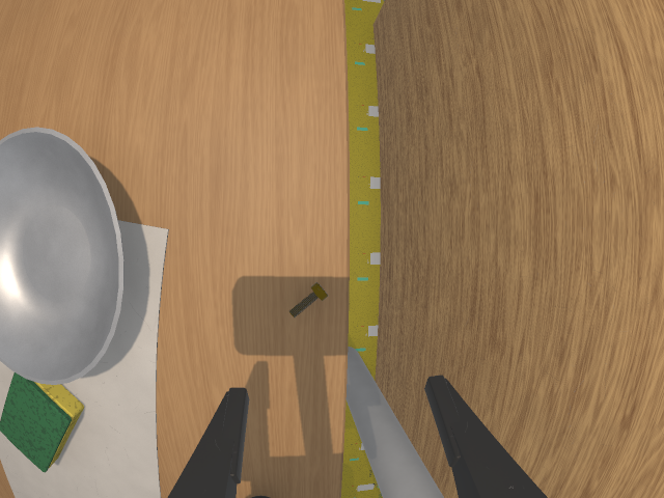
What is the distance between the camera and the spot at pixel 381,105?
961 mm
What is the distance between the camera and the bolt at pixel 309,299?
199 mm
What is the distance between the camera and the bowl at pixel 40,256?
172 mm
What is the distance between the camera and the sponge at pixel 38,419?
155 mm
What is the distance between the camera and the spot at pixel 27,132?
130 mm
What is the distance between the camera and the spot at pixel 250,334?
204 mm
